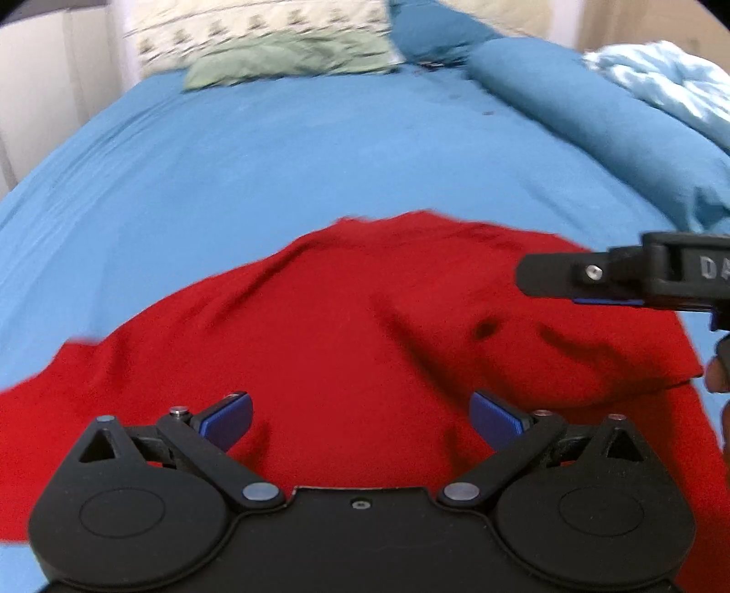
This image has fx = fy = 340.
> In this picture, how far from the camera is the surface at [153, 109]? Answer in inches.
23.5 in
> Find a blue bed sheet. Give the pixel, then the depth in inches. It may not be in the frame, in which case answer "can't see it".
[273, 160], 15.6 in
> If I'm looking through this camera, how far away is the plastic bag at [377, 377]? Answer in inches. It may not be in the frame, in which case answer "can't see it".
can't see it
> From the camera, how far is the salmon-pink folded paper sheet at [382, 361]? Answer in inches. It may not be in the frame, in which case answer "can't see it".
can't see it
> Point to the red knit garment, then give the depth in inches. It may not be in the frame, in which case answer "can't see it".
[348, 319], 8.8 in
> Tell me which of the rolled blue duvet at [593, 114] and the surface at [585, 517] is more distant from the lens. It may not be in the frame, in which case answer "can't see it".
the rolled blue duvet at [593, 114]
